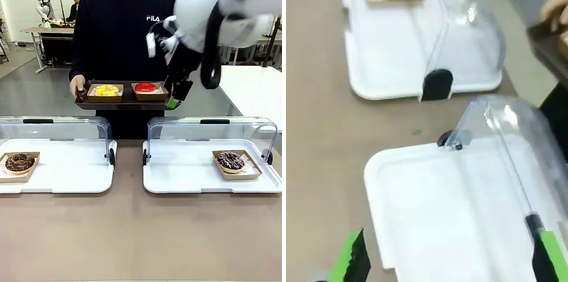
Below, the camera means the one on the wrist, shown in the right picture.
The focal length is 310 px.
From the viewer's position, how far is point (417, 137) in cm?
53.5

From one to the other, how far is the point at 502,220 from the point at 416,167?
0.165m

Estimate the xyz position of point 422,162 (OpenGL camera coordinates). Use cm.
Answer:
(-0.7, -3.4, -49.6)

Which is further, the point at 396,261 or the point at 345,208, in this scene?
the point at 345,208

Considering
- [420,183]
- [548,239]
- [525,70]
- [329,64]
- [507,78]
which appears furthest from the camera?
[525,70]

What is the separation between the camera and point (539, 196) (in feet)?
0.995

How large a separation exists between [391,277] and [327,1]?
63.7 cm

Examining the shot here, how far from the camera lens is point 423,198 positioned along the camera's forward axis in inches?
18.56

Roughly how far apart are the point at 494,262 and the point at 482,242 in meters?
0.037

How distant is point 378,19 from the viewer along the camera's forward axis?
66.5 centimetres

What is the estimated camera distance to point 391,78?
58.2 cm

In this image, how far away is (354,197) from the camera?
0.460 m

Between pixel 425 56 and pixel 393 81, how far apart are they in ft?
0.339

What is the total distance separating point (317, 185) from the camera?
46.0 cm

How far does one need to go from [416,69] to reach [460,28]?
0.158m

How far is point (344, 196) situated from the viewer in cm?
45.9

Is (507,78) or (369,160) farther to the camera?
(507,78)

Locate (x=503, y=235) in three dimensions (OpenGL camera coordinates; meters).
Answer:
(0.121, -0.150, -0.464)

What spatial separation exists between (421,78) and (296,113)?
0.248 meters

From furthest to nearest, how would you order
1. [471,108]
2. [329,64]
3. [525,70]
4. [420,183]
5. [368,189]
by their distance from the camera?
[525,70]
[329,64]
[420,183]
[368,189]
[471,108]

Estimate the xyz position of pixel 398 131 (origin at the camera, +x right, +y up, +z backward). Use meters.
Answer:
(-0.050, 0.016, -0.533)

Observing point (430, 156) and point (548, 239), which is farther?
point (430, 156)

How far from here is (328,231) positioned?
0.427 m
